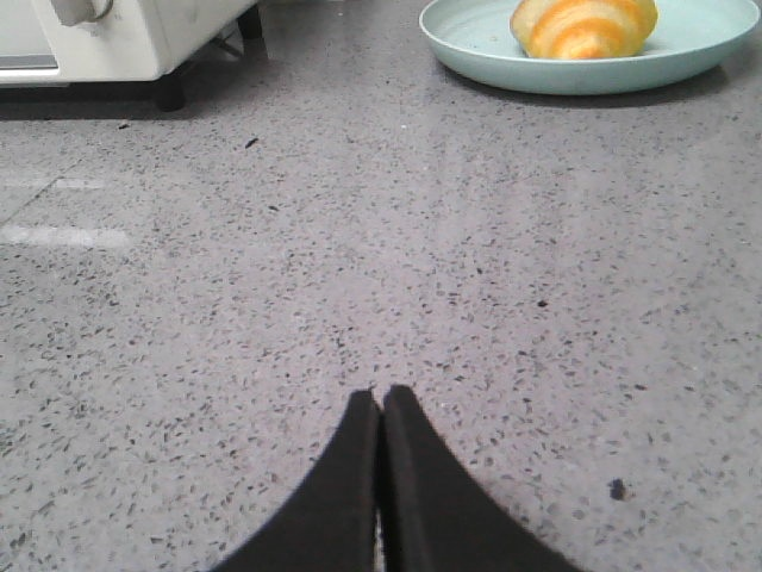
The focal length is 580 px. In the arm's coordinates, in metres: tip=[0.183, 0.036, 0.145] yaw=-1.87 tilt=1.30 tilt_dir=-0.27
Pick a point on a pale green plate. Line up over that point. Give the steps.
Pale green plate: pixel (697, 32)
Where the gripper would land: (408, 537)
Gap right in the picture ≈ 0.201 m
Gap up in the picture ≈ 0.311 m
Picture right, in the arm's axes = (cos(yaw), sin(yaw)) = (cos(-1.87), sin(-1.87)) = (-0.295, -0.956)
Picture up, in the arm's axes = (-sin(yaw), cos(yaw)) = (0.956, -0.295)
Move = gap right × picture right + gap up × picture up = 0.201 × (-0.295, -0.956) + 0.311 × (0.956, -0.295) = (0.238, -0.284) m
New position = tip + move = (0.183, 0.036) + (0.238, -0.284) = (0.421, -0.248) m
Length of the move = √(0.238² + (-0.284)²) = 0.371 m
Lined up before moving (within 0.02 m)? 0.371 ≥ 0.02, so no
